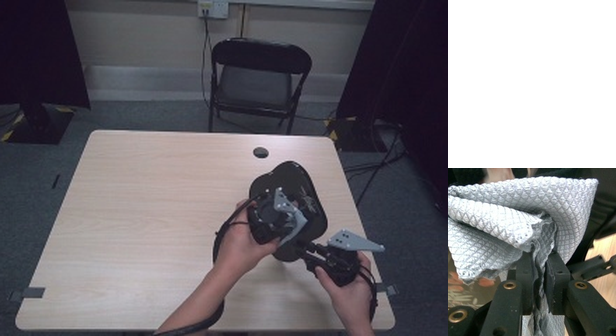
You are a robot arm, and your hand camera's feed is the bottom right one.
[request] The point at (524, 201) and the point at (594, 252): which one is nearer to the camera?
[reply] the point at (524, 201)
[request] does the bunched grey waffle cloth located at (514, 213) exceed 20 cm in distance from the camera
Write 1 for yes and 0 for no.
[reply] 0
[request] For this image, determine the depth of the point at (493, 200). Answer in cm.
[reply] 7.3 cm from the camera.
